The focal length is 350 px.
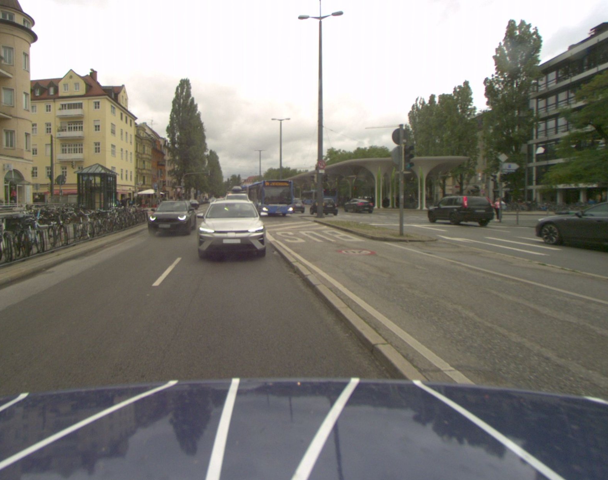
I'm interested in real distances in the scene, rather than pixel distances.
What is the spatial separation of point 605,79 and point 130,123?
63.4 meters

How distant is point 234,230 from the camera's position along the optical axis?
8.51 m

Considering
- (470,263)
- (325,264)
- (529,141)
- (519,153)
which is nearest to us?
(325,264)

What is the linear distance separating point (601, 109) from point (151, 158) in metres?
70.4

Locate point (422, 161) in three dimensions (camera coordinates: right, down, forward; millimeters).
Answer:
(14609, -10452, 48979)

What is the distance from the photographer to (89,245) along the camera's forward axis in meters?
11.1

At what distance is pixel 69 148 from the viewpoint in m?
49.0

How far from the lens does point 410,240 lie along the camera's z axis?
12141 mm

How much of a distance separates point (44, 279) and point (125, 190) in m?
55.3

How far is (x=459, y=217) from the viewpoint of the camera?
2151cm

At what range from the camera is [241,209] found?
10369mm

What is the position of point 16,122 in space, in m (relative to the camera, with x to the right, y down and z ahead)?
(-26.23, -10.55, 26.80)

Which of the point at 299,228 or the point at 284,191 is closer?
the point at 299,228

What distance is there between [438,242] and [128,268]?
944 centimetres

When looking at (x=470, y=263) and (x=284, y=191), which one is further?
(x=284, y=191)

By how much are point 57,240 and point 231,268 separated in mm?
5616

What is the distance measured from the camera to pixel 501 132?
191 feet

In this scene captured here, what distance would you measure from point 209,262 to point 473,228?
1483 cm

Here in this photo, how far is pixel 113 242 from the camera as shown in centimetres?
1202

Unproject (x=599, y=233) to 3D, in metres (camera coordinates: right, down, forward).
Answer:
(8.06, -0.31, 11.84)

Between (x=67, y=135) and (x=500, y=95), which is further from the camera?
(x=500, y=95)

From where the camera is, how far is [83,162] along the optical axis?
161ft

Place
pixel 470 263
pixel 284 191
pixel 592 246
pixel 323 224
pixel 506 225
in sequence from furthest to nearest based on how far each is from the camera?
pixel 284 191, pixel 506 225, pixel 323 224, pixel 592 246, pixel 470 263
